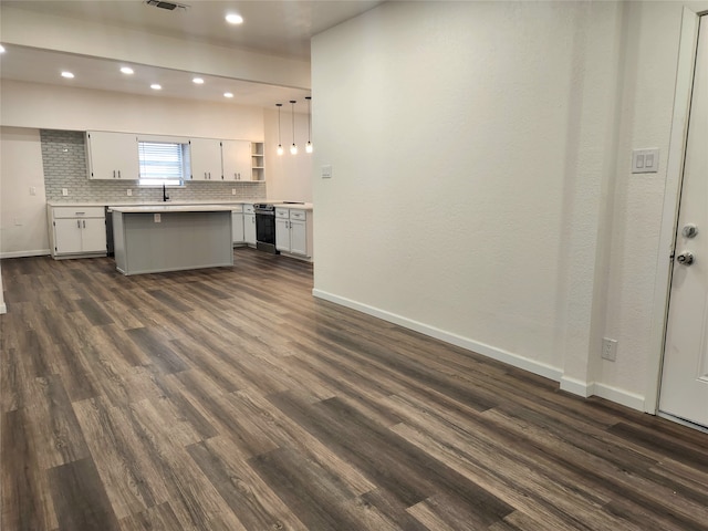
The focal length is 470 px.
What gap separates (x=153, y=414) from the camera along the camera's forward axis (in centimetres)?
254

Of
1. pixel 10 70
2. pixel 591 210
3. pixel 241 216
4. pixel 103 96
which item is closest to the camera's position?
pixel 591 210

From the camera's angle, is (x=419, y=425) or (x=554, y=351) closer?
(x=419, y=425)

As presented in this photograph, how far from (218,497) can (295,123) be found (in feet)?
29.3

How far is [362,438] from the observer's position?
7.57 ft

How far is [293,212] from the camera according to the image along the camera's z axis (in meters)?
7.63

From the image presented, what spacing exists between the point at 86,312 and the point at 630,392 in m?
4.54

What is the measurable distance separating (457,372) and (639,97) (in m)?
1.91

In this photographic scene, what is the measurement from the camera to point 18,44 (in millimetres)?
4102

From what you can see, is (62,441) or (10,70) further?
(10,70)

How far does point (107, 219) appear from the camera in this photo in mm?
7949

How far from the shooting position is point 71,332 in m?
3.89

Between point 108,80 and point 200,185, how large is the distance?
259 cm

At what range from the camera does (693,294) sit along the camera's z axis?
2.38 metres

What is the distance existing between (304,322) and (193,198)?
5.90 meters

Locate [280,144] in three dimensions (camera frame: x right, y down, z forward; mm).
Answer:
(-1541, -2538, 9773)

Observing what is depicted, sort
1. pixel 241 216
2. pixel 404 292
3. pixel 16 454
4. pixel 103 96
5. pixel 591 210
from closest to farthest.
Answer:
pixel 16 454
pixel 591 210
pixel 404 292
pixel 103 96
pixel 241 216

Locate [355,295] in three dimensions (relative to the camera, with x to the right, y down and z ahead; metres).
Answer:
(0.02, 0.31, 4.71)

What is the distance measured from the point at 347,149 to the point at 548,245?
2.28 meters

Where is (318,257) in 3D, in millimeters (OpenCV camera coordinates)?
(-401, -92, 5199)

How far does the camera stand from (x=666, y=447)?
2.22 metres

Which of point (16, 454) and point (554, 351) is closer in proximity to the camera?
point (16, 454)

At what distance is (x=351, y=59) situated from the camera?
171 inches
